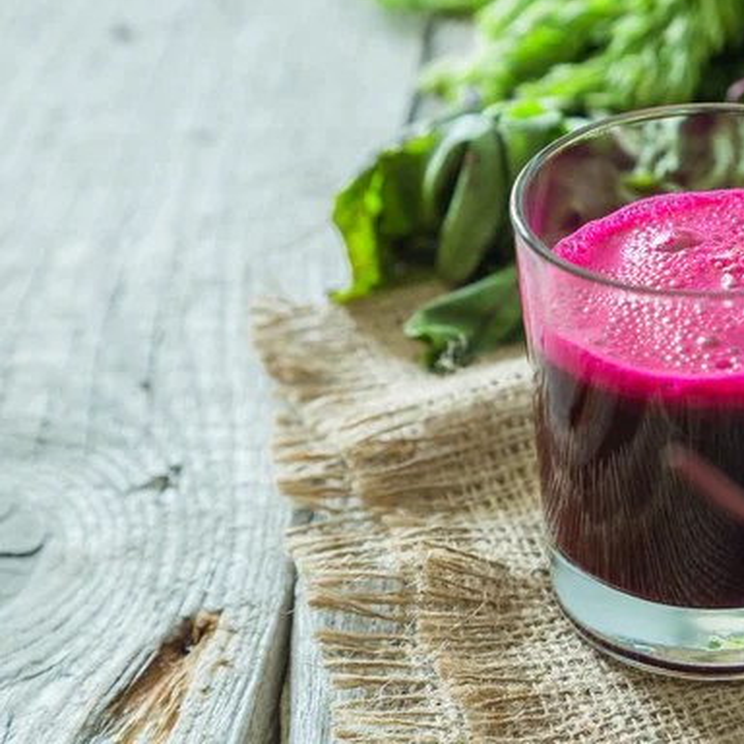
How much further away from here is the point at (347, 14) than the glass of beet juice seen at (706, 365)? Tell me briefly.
Around 15 in, I think.

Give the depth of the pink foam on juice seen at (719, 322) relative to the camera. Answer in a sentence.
It's roughly 16 in from the lens.

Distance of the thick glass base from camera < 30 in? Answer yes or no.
yes

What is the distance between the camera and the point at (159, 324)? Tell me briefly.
Roughly 23 in.

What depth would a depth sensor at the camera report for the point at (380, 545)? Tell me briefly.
19 in, roughly.

